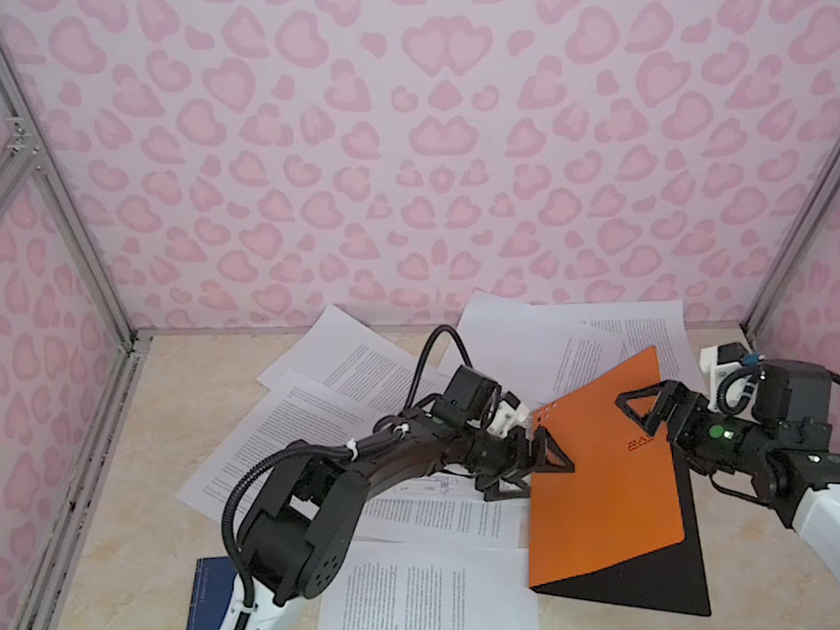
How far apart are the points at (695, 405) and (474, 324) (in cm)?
55.8
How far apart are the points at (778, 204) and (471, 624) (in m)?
0.826
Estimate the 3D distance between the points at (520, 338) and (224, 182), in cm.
57.6
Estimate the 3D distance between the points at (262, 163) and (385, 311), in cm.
35.8
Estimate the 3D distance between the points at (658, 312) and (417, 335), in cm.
45.3
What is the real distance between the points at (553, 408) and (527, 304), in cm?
25.1
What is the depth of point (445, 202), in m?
1.067
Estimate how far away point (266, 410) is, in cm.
112.1
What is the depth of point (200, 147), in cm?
99.5
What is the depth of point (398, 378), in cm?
115.6
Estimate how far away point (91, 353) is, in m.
1.170
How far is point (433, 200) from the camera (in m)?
1.066
